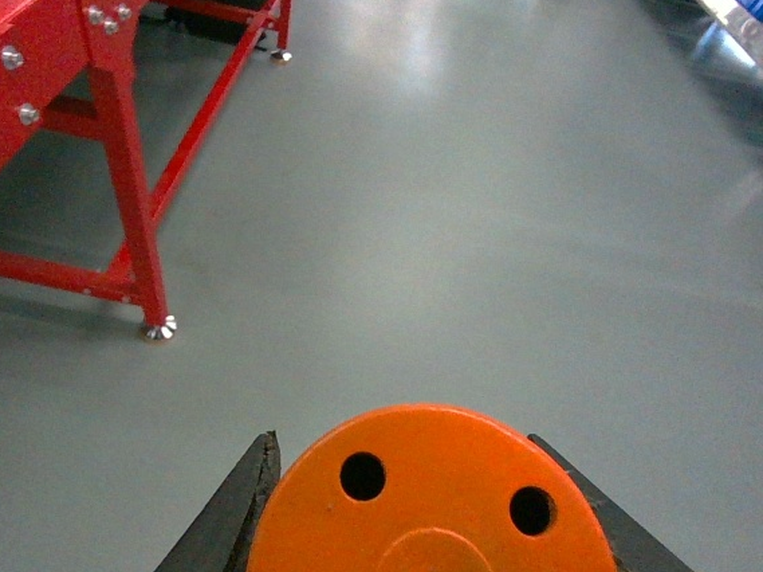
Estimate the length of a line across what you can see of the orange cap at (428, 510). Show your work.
Actual size ≈ 4.0 cm
Endpoints: (263, 510), (592, 510)
Size in pixels = 592 - 263 = 329 px
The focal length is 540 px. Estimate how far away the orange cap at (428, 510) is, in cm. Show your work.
Depth = focal length * actual size / size in pixels = 540 * 4.0 / 329 = 6.6 cm
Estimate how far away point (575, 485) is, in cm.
7.3
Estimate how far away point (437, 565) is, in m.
0.07
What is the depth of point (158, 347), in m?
1.22
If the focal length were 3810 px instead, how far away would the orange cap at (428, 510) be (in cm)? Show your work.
Depth = focal length * actual size / size in pixels = 3810 * 4.0 / 329 = 46.3 cm
